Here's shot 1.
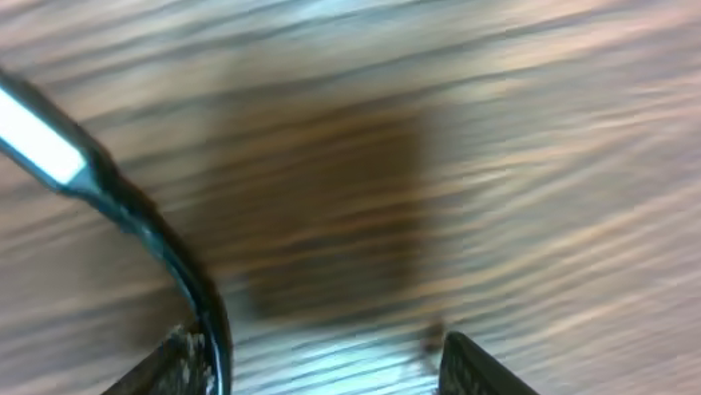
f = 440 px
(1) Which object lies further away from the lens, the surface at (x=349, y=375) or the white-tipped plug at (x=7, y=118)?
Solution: The surface at (x=349, y=375) sits farther back.
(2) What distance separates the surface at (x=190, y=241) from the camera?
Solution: I'd say 3.6 inches.
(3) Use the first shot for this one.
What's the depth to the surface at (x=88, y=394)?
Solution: Maybe 3.9 inches.
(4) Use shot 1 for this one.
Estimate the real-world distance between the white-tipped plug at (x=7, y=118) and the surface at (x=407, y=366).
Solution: Looks like 4.0 inches.
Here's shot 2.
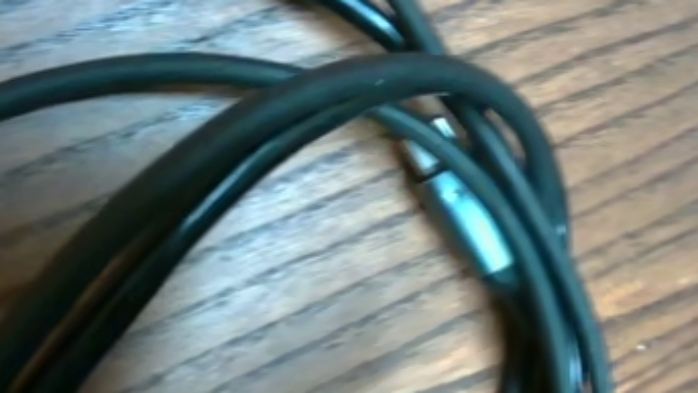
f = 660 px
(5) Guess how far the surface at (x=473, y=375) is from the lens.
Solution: Approximately 4.8 inches.
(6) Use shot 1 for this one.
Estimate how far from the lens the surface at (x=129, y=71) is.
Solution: Its depth is about 3.2 inches.
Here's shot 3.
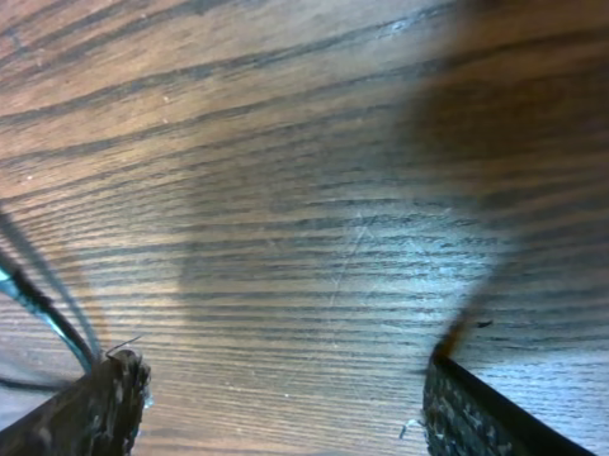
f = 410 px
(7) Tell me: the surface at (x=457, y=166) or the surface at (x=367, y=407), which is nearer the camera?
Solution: Closer: the surface at (x=457, y=166)
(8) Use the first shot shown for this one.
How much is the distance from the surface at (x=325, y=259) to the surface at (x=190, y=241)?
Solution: I get 1.2 inches.
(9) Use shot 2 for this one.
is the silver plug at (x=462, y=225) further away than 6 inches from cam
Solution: no
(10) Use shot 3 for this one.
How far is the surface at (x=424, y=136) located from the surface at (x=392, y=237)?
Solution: ~0.9 inches
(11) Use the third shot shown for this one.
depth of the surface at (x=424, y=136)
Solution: 2.7 inches or so.
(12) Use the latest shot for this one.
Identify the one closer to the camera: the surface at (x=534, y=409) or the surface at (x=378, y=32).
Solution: the surface at (x=378, y=32)
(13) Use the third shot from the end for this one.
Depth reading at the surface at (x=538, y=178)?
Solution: 3.9 inches from the camera.
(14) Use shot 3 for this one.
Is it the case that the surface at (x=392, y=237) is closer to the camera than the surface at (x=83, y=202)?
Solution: yes
